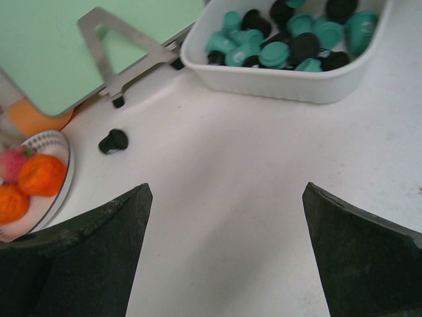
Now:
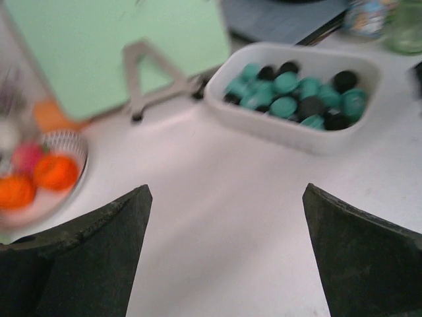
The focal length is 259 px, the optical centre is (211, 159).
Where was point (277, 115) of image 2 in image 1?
[267, 66]
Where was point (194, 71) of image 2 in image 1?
[168, 37]
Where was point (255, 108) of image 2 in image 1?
[242, 63]
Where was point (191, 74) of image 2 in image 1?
[166, 41]
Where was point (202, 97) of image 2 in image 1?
[183, 64]
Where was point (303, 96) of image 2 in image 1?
[295, 36]
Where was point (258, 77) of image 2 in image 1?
[242, 25]
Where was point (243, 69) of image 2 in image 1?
[223, 19]
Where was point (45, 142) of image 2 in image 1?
[29, 146]
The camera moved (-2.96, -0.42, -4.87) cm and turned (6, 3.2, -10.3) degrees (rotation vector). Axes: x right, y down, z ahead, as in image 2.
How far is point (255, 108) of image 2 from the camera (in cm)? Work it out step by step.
Match in image 1: (242, 63)
Lens distortion: small
Without the rotation = (242, 63) rotated by (-6, -3.2, 10.3) degrees = (240, 99)
Parallax in x = 240 − 255 = -15 px
Pixels from centre = 240 − 211 = 29 px
Depth = (focal length × move right − pixels from centre × move ahead) ÷ parallax = (259 × (-2.96) − 29 × (-4.87)) ÷ (-15) = (-766.64 − (-141.23)) ÷ (-15) = -625.41 ÷ (-15) = 41.7 cm
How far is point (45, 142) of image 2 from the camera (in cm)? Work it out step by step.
Match in image 1: (29, 146)
Lens distortion: small
Without the rotation = (29, 146) rotated by (-6, -3.2, 10.3) degrees = (11, 138)
Parallax in x = 11 − 45 = -34 px
Pixels from centre = 11 − 211 = -200 px
Depth = (focal length × move right − pixels from centre × move ahead) ÷ parallax = (259 × (-2.96) − (-200) × (-4.87)) ÷ (-34) = (-766.64 − 974) ÷ (-34) = -1740.64 ÷ (-34) = 51.2 cm
